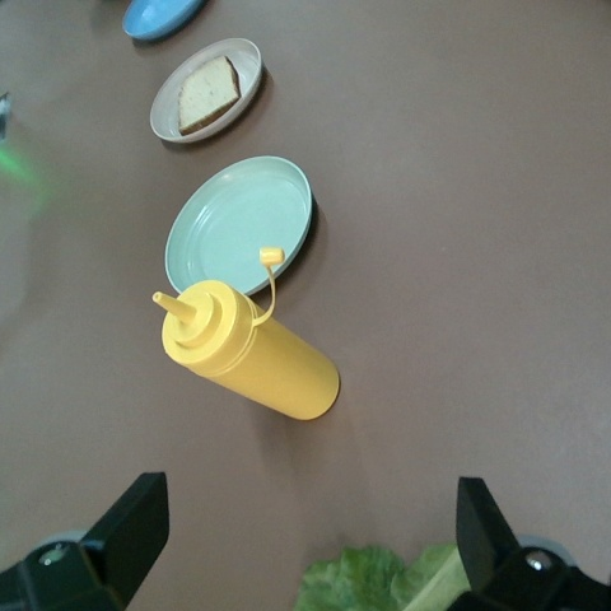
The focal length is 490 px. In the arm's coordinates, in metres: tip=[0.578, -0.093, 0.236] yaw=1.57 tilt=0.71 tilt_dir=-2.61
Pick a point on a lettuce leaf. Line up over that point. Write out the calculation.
Lettuce leaf: at (367, 579)
Where the gripper would land: (464, 527)
Offset right in the picture: about -0.072 m
Offset up in the picture: about -0.033 m
Picture right, in the arm's axes = (cos(yaw), sin(yaw)) = (cos(1.57), sin(1.57)) = (0.001, 1.000)
Picture up, in the arm's axes = (-sin(yaw), cos(yaw)) = (-1.000, 0.001)
Move = offset right * picture right + offset up * picture up = -0.072 * (0.001, 1.000) + (-0.033) * (-1.000, 0.001) = (0.033, -0.072) m
Goal = tip + move = (0.578, -0.093) + (0.033, -0.072) = (0.611, -0.165) m
Length of the move = sqrt(0.033^2 + (-0.072)^2) = 0.079 m
Lined up before the move (within 0.02 m)? 0.079 >= 0.02, so no
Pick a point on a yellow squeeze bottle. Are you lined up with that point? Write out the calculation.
Yellow squeeze bottle: at (220, 336)
Where the gripper would land: (464, 527)
Offset right in the picture: about -0.109 m
Offset up in the picture: about 0.108 m
Picture right, in the arm's axes = (cos(yaw), sin(yaw)) = (cos(1.57), sin(1.57)) = (0.001, 1.000)
Picture up, in the arm's axes = (-sin(yaw), cos(yaw)) = (-1.000, 0.001)
Move = offset right * picture right + offset up * picture up = -0.109 * (0.001, 1.000) + 0.108 * (-1.000, 0.001) = (-0.108, -0.109) m
Goal = tip + move = (0.578, -0.093) + (-0.108, -0.109) = (0.470, -0.202) m
Length of the move = sqrt((-0.108)^2 + (-0.109)^2) = 0.153 m
Lined up (within 0.02 m)? 0.153 >= 0.02, so no
